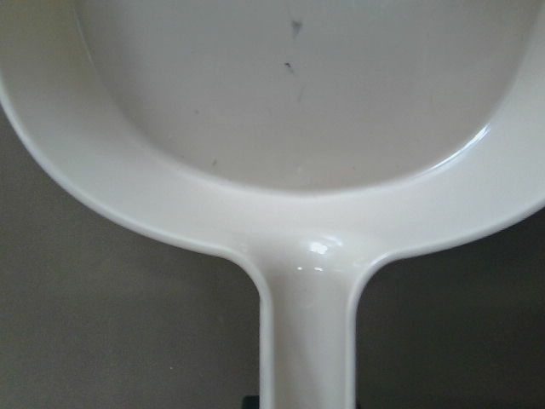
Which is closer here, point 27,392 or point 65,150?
point 65,150

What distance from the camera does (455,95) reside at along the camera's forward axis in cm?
17.4

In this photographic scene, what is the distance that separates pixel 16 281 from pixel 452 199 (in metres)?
0.214

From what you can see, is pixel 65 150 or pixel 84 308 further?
pixel 84 308

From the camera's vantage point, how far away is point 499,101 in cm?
17.3

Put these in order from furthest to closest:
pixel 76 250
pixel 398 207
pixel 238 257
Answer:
pixel 76 250 > pixel 398 207 > pixel 238 257

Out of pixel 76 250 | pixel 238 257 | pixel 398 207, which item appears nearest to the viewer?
pixel 238 257

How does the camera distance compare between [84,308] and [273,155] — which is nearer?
[273,155]

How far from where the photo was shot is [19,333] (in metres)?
0.210

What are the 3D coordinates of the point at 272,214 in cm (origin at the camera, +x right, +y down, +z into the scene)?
(0.0, 0.3, 16.5)

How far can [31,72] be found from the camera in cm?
15.1

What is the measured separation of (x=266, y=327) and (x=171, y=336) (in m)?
0.092

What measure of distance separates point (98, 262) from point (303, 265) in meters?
0.117

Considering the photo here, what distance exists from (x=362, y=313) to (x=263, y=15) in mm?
148

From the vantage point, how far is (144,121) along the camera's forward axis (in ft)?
0.582

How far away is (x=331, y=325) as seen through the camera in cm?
13.2

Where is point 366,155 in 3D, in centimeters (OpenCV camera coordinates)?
(4.2, -2.3, 17.9)

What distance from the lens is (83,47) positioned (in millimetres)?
172

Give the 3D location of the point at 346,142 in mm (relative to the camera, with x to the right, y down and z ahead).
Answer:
(33, -29, 178)

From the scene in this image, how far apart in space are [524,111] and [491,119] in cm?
1.3

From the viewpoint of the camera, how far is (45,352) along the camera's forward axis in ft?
0.694

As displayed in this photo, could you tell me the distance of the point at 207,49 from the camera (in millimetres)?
172
